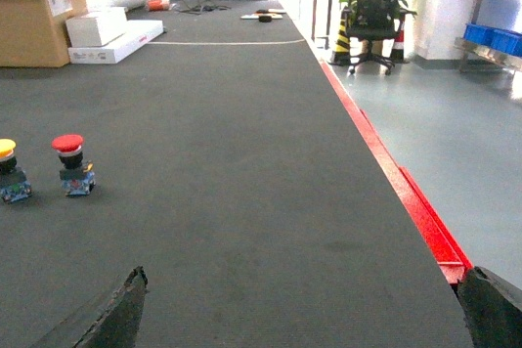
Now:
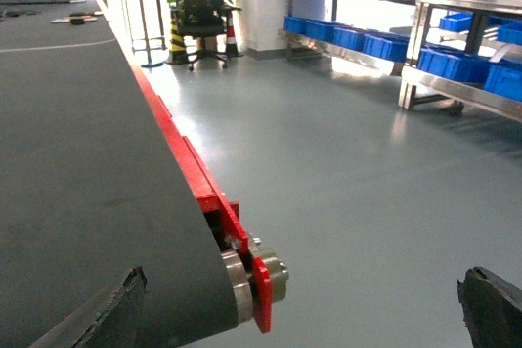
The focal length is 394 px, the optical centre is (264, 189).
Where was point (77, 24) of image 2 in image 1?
[265, 22]
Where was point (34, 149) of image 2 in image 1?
[241, 156]
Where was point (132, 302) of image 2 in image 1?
on the gripper
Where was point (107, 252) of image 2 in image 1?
[339, 319]
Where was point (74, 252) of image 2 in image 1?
[301, 308]
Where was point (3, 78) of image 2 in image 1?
[205, 72]
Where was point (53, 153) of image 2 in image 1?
[259, 165]
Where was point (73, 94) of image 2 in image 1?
[271, 97]
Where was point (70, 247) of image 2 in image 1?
[295, 299]
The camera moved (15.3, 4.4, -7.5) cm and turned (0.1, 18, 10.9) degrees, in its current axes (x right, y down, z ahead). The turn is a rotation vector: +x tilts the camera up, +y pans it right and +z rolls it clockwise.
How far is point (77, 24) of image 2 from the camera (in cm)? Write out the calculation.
In image 1: (265, 22)
Lens distortion: small
Without the rotation = (265, 22) rotated by (-0.1, -18, -10.9) degrees = (103, 27)
Parallax in x = 103 − 77 = 26 px
Pixels from centre = 103 − 264 = -161 px
Depth = (focal length × move right − pixels from centre × move ahead) / parallax = (394 × 15.3 − (-161) × (-7.5)) / 26 = (6028.2 − 1207.5) / 26 = 4820.7 / 26 = 185.4 cm
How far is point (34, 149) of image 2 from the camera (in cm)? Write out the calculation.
In image 1: (241, 156)
Lens distortion: small
Without the rotation = (241, 156) rotated by (-0.1, -18, -10.9) degrees = (104, 172)
Parallax in x = 104 − 34 = 70 px
Pixels from centre = 104 − 264 = -160 px
Depth = (focal length × move right − pixels from centre × move ahead) / parallax = (394 × 15.3 − (-160) × (-7.5)) / 70 = (6028.2 − 1200) / 70 = 4828.2 / 70 = 69.0 cm
